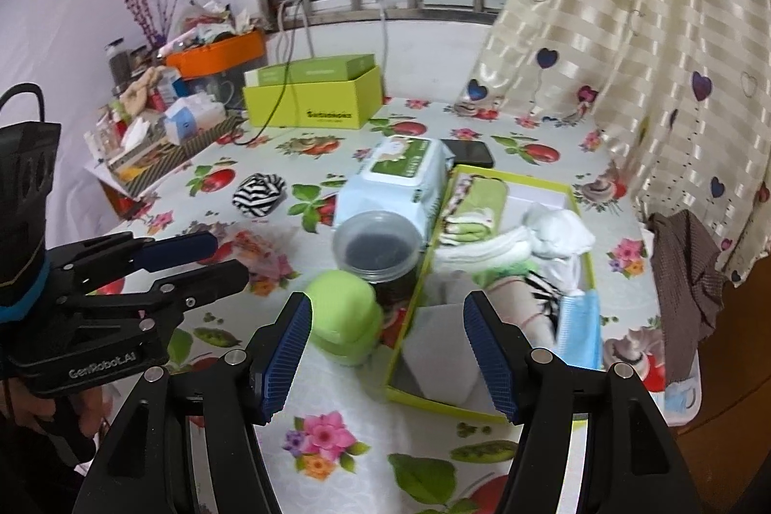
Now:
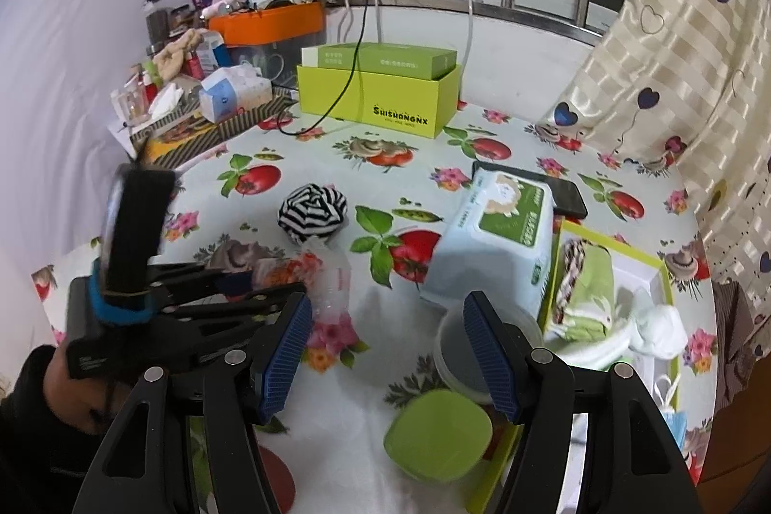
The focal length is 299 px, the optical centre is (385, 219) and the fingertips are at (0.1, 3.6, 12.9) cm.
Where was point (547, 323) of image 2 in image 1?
[437, 235]
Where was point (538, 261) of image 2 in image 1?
[419, 186]
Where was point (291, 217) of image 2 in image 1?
[240, 196]
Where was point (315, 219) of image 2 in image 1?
[259, 194]
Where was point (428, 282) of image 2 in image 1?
[338, 217]
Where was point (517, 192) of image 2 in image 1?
[406, 145]
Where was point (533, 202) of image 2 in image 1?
[418, 149]
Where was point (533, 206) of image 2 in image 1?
[418, 152]
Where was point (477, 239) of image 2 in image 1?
[369, 179]
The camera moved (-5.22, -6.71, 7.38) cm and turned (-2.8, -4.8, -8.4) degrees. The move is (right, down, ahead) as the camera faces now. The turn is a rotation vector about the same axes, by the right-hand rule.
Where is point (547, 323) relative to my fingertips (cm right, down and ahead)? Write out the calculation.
In image 1: (437, 235)
Lens distortion: too large to triangulate
Depth ≈ 18.5 cm
Right of the camera ≈ 11.7 cm
Down from the camera ≈ 7.5 cm
From the fingertips = (right, down, depth) - fingertips = (11.7, 7.5, 18.5) - (0.1, 3.6, 12.9) = (11.6, 3.9, 5.6) cm
If I closed now, would that point be between the fingertips? no
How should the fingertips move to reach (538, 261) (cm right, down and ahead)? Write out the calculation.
In image 1: (419, 186)
Lens distortion: too large to triangulate
Depth ≈ 19.5 cm
Right of the camera ≈ 11.1 cm
Down from the camera ≈ 3.1 cm
From the fingertips = (right, down, depth) - fingertips = (11.1, 3.1, 19.5) - (0.1, 3.6, 12.9) = (11.0, -0.5, 6.6) cm
If I closed now, would that point be between the fingertips? no
